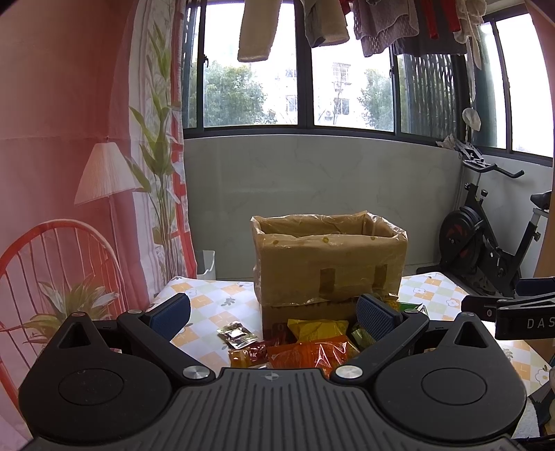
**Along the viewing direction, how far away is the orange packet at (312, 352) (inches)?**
14.0 in

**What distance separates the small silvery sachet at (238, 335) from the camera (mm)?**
523 mm

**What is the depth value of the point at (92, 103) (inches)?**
15.2 in

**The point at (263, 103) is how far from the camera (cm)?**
163.0 cm

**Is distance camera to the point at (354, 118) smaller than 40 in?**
no

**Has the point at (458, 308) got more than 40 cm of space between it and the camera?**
yes

